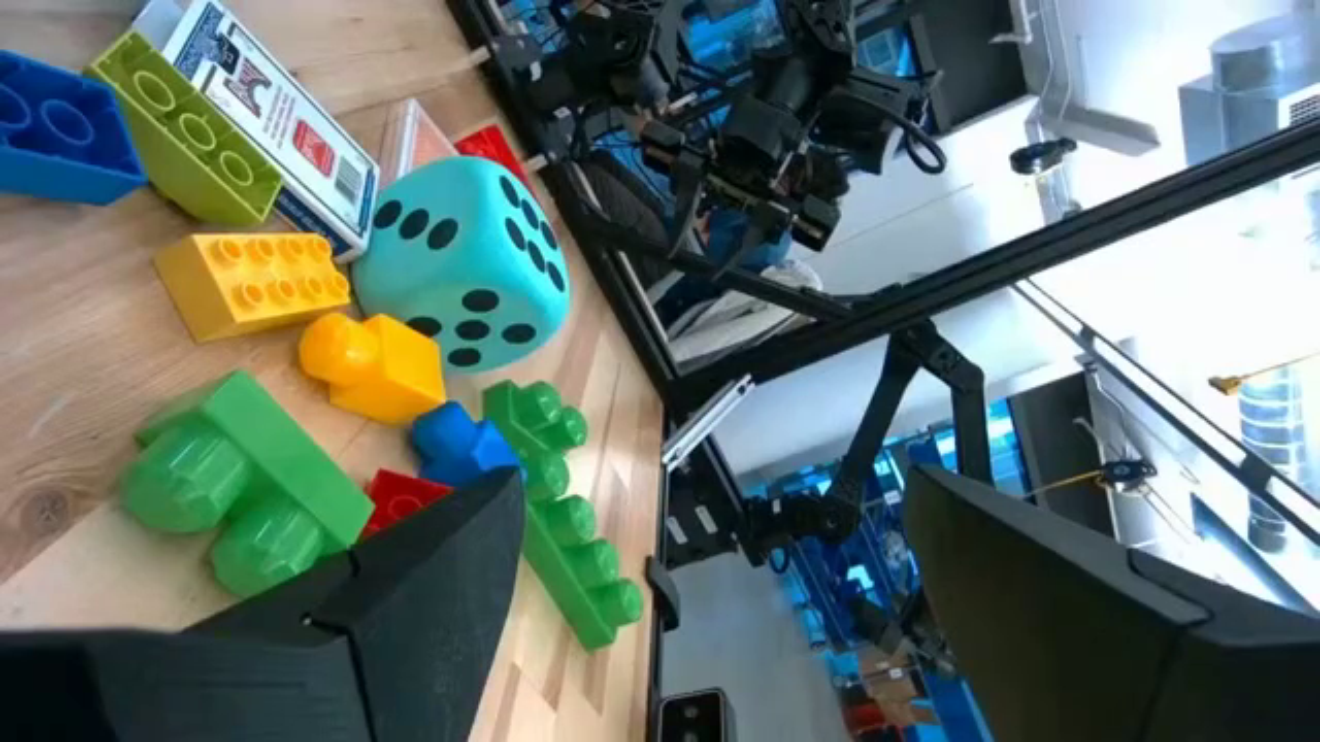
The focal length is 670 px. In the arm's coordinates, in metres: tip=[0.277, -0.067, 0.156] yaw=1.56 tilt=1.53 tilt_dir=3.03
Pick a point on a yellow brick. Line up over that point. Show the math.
Yellow brick: pixel (254, 283)
Spot straight below the gripper: below the image
Offset right in the image ≈ -0.058 m
Offset up in the image ≈ 0.130 m
Image right, in the arm's axes = (cos(yaw), sin(yaw)) = (cos(1.56), sin(1.56)) = (0.011, 1.000)
Image up, in the arm's axes = (-sin(yaw), cos(yaw)) = (-1.000, 0.011)
Move = offset right × image right + offset up × image up = -0.058 × (0.011, 1.000) + 0.130 × (-1.000, 0.011) = (-0.131, -0.057) m
New position = tip + move = (0.277, -0.067) + (-0.131, -0.057) = (0.146, -0.124) m
Distance to move = √((-0.131)² + (-0.057)²) = 0.143 m
Lined up before the move (within 0.02 m)? 0.143 ≥ 0.02, so no
